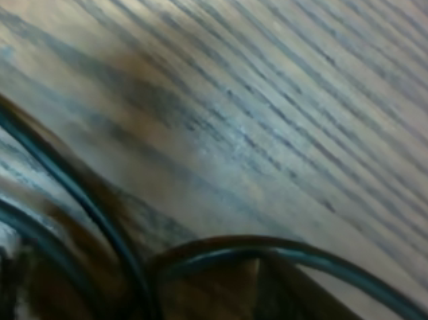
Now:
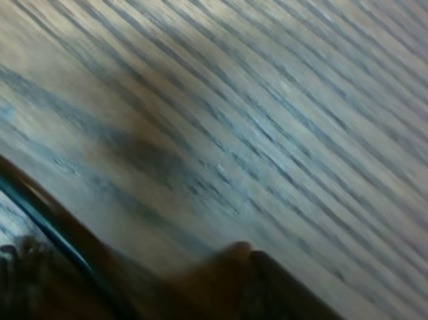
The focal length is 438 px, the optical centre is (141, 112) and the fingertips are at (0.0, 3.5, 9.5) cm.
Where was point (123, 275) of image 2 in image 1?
[121, 207]
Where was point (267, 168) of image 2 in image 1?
[260, 105]
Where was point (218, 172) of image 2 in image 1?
[213, 109]
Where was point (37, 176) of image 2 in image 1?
[37, 114]
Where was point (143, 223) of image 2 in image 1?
[140, 158]
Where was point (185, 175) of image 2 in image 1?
[181, 112]
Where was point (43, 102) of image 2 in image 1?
[42, 43]
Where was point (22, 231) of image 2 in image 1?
[23, 170]
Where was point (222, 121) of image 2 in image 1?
[217, 60]
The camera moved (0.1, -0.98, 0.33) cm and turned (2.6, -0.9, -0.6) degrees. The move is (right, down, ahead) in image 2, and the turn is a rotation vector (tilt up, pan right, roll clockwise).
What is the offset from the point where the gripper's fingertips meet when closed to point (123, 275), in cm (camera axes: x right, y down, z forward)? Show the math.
Match in image 1: (121, 207)
Lens distortion: small
With the camera's turn undone = (121, 207) rotated by (-2.6, 0.9, 0.6) degrees = (127, 228)
Shift in y = 228 − 275 = -47 px
Pixels from centre = 228 − 112 = 116 px
Depth = (focal length × move down − pixels from centre × move ahead) ÷ shift = (438 × (-0.98) − 116 × 0.33) ÷ (-47) = (-429.24 − 38.28) ÷ (-47) = -467.52 ÷ (-47) = 9.9 cm
Right of the camera = (x − centre x) × depth ÷ focal length = (123 − 141) × 9.9 ÷ 438 = -0.4 cm
Down from the camera = (y − centre y) × depth ÷ focal length = (275 − 112) × 9.9 ÷ 438 = 3.7 cm
From the fingertips = (right, down, depth) − fingertips = (-0.4, 3.7, 9.9) − (0.0, 3.5, 9.5) = (-0.4, 0.2, 0.4) cm
Would closing now pinch that exact spot? yes
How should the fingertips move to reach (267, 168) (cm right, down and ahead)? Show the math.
Match in image 1: (260, 105)
Lens distortion: small
With the camera's turn undone = (260, 105) rotated by (-2.6, 0.9, 0.6) degrees = (267, 126)
Shift in y = 126 − 168 = -42 px
Pixels from centre = 126 − 112 = 14 px
Depth = (focal length × move down − pixels from centre × move ahead) ÷ shift = (438 × (-0.98) − 14 × 0.33) ÷ (-42) = (-429.24 − 4.62) ÷ (-42) = -433.86 ÷ (-42) = 10.3 cm
Right of the camera = (x − centre x) × depth ÷ focal length = (267 − 141) × 10.3 ÷ 438 = 3.0 cm
Down from the camera = (y − centre y) × depth ÷ focal length = (168 − 112) × 10.3 ÷ 438 = 1.3 cm
From the fingertips = (right, down, depth) − fingertips = (3.0, 1.3, 10.3) − (0.0, 3.5, 9.5) = (3.0, -2.2, 0.8) cm
Would closing now pinch that exact spot? no
